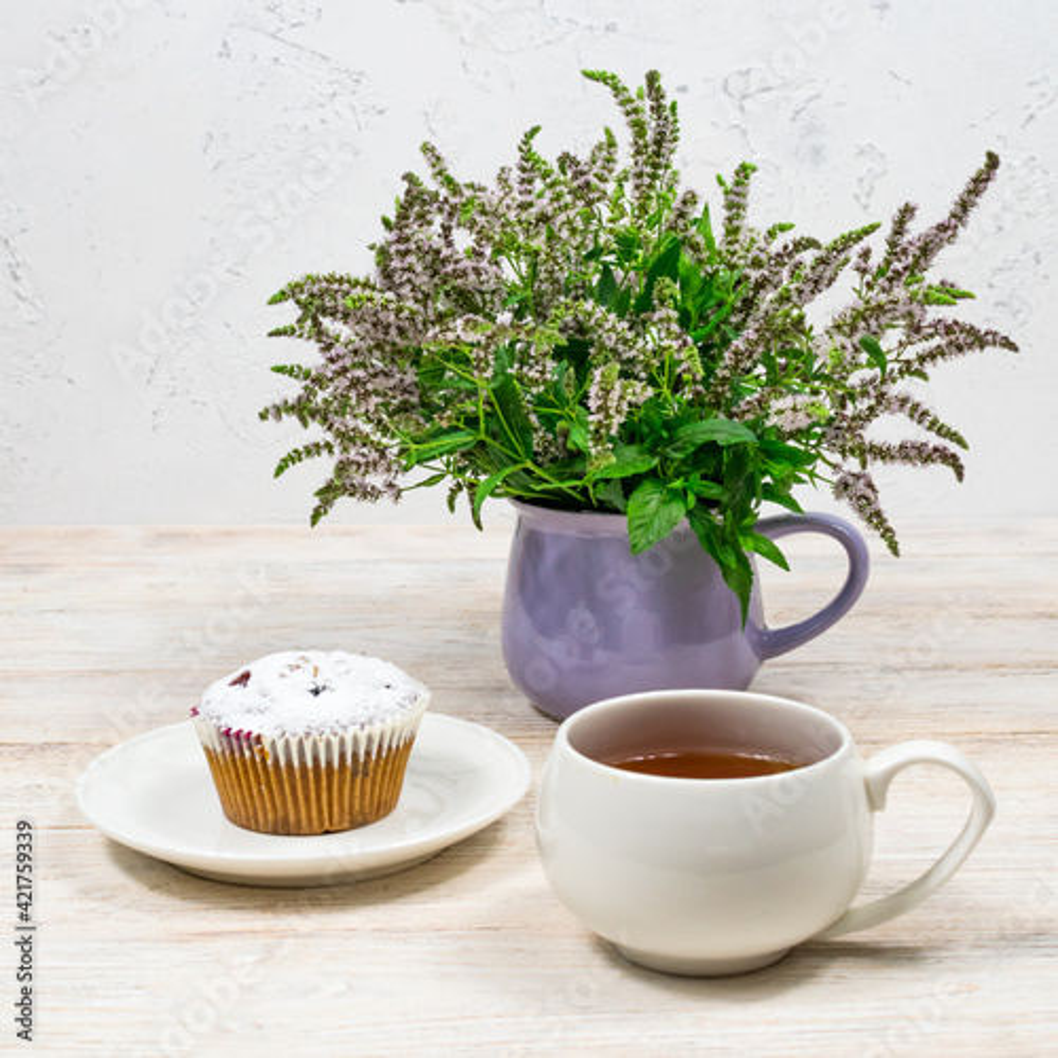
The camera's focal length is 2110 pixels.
Roughly how long would you say the lavender ceramic jug is? Use mm. 131
Can you estimate how wide the muffin actually is? Use mm. 72
Measure longest side of the mint flower bouquet. Use mm. 261
